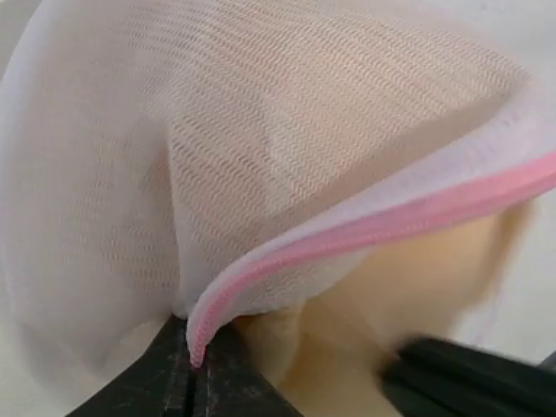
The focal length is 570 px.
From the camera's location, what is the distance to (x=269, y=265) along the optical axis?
112 mm

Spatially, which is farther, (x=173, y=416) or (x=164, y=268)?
(x=164, y=268)

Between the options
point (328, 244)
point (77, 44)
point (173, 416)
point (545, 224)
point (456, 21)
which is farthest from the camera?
point (545, 224)

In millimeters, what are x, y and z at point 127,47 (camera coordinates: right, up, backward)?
(-37, 39, -139)

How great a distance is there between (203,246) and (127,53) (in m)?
0.053

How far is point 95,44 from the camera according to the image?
14.5cm

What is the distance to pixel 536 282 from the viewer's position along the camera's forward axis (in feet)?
1.372

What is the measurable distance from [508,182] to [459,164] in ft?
0.038

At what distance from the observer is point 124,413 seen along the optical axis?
78mm

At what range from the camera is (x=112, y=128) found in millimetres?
134

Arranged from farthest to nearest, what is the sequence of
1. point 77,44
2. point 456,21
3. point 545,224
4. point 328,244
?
point 545,224
point 456,21
point 77,44
point 328,244

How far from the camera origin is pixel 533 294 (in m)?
0.420

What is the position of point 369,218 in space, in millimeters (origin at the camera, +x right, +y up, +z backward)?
(17, -2, -113)

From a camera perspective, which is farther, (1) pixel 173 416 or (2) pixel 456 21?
(2) pixel 456 21

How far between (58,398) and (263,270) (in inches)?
6.25

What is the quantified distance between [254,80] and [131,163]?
0.034 metres

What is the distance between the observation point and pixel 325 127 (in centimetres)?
11.9

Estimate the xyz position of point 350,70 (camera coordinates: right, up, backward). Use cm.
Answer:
(1.5, 2.8, -12.2)

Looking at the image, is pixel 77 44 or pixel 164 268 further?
pixel 77 44

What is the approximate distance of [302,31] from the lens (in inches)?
4.88

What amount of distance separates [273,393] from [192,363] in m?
0.020

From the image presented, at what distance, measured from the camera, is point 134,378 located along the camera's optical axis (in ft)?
0.303

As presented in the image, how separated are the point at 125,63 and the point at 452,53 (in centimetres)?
7.4
